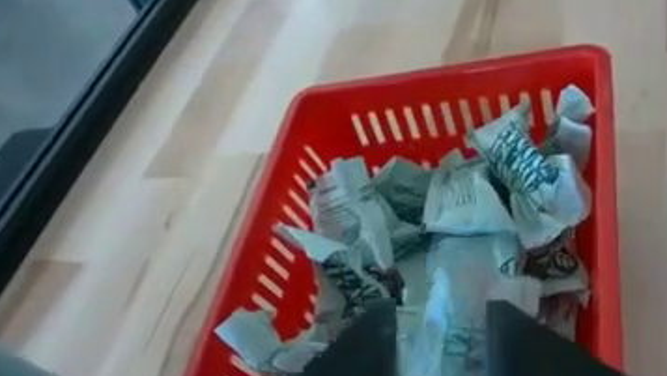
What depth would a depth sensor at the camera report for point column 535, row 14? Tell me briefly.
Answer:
11.7 in.
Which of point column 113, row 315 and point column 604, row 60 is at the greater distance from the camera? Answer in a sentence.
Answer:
That's point column 113, row 315.
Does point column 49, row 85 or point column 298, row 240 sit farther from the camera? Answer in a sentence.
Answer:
That would be point column 49, row 85.
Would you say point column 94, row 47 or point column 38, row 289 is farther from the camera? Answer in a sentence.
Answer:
I'd go with point column 94, row 47.
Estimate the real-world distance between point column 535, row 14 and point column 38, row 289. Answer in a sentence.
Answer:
It comes to 11.2 in.
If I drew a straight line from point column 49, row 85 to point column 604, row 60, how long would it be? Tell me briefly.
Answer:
Approximately 108.3 in.
